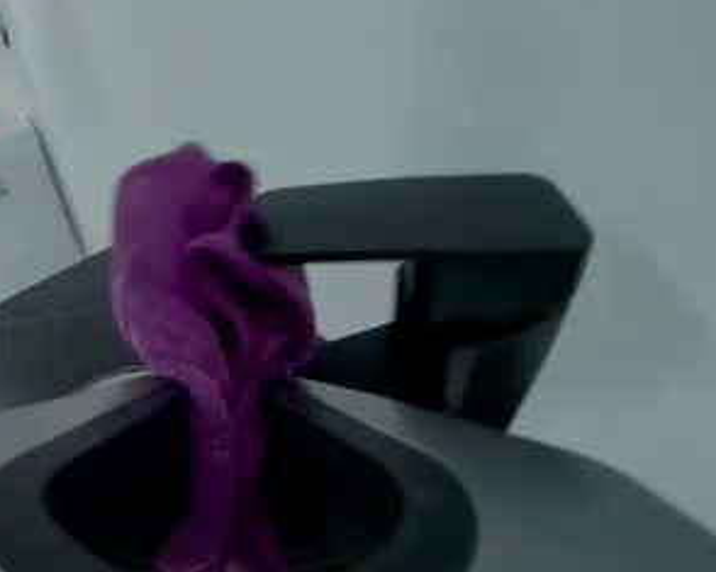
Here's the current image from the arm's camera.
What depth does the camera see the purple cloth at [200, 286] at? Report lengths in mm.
~100 millimetres
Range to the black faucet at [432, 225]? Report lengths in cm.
~10 centimetres
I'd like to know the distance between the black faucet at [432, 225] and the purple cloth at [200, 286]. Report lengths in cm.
~7 centimetres
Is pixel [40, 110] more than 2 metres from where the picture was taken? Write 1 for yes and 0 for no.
0
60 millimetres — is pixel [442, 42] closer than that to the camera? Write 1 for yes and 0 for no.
0
